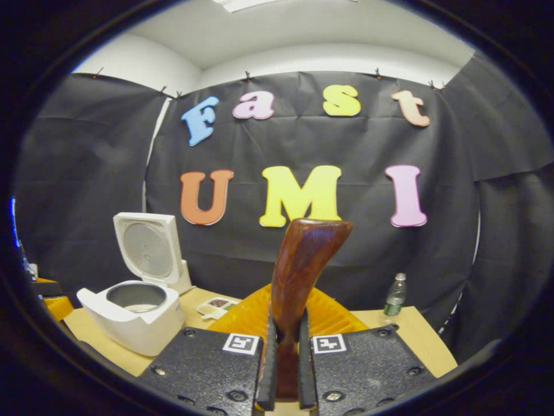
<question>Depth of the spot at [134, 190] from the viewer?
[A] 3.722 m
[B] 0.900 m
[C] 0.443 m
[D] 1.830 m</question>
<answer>[B] 0.900 m</answer>
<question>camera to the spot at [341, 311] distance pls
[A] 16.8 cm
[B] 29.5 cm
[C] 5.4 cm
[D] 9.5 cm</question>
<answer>[D] 9.5 cm</answer>
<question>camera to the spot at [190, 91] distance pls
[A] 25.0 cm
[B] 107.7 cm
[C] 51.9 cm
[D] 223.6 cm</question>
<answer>[B] 107.7 cm</answer>
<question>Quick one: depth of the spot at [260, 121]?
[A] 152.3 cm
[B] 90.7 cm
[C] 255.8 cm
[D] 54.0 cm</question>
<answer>[B] 90.7 cm</answer>
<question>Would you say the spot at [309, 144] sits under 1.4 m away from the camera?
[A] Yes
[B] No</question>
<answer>[A] Yes</answer>
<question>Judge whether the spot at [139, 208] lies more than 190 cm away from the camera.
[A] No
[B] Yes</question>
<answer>[A] No</answer>
